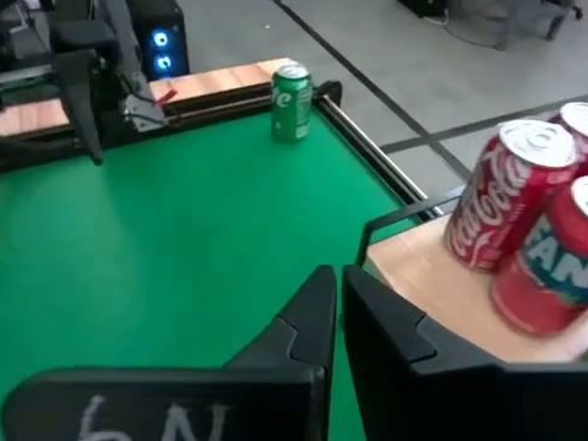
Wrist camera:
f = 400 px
* **longest side of the canned beverage located at (292, 81):** 12.5 centimetres.
* **breadth of the canned beverage located at (292, 81):** 6.1 centimetres.
* **the canned beverage located at (292, 81) distance from the red can located at (526, 165):** 41.8 centimetres.
